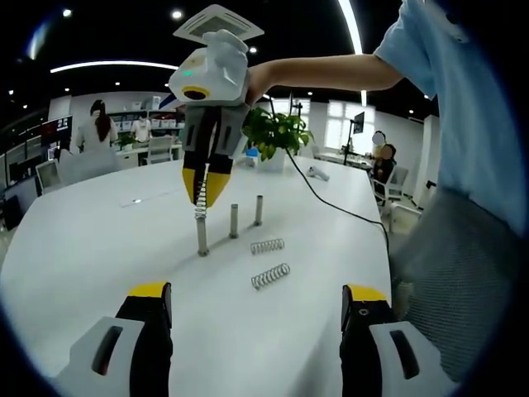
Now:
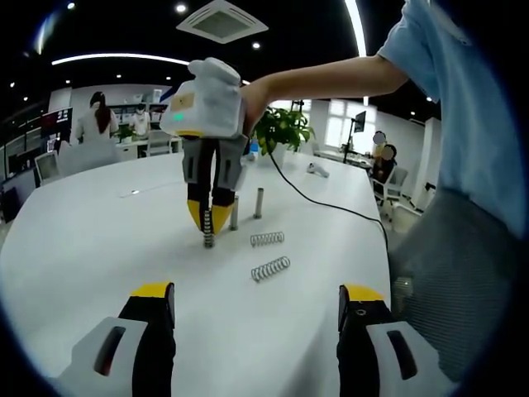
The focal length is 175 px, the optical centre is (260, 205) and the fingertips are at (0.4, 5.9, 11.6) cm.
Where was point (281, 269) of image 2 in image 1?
[281, 276]
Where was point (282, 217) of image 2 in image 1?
[282, 224]
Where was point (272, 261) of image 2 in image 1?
[272, 269]
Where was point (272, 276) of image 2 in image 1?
[272, 283]
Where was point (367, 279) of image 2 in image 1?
[368, 280]
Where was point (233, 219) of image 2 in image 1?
[233, 226]
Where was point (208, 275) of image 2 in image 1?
[207, 282]
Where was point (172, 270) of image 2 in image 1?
[172, 276]
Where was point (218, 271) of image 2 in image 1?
[218, 278]
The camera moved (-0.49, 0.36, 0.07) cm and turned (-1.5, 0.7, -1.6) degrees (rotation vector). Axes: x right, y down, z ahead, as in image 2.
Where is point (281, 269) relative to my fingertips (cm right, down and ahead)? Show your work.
In image 1: (281, 276)
Lens distortion: small
Corrected for the turn = (281, 276) rotated by (1.5, -0.7, 1.6) degrees = (277, 271)
Parallax in x = 277 - 281 = -4 px, too small to triangulate
Estimated depth ~ 21.3 cm
Right of the camera ~ 2.7 cm
Down from the camera ~ 8.2 cm
Offset = (right, down, depth) - fingertips = (2.7, 8.2, 21.3) - (0.4, 5.9, 11.6) = (2.3, 2.3, 9.7) cm
Would closing now pinch that exact spot? no
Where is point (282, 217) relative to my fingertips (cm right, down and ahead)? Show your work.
In image 1: (282, 224)
Lens distortion: small
Corrected for the turn = (282, 224) rotated by (1.5, -0.7, 1.6) degrees = (279, 220)
Parallax in x = 279 - 282 = -3 px, too small to triangulate
Estimated depth ~ 35.3 cm
Right of the camera = (x - centre x) * depth / focal length = (282 - 260) * 35.3 / 175 = 4.4 cm
Down from the camera = (y - centre y) * depth / focal length = (217 - 205) * 35.3 / 175 = 2.4 cm
Offset = (right, down, depth) - fingertips = (4.4, 2.4, 35.3) - (0.4, 5.9, 11.6) = (4.0, -3.5, 23.7) cm
Would closing now pinch that exact spot? no
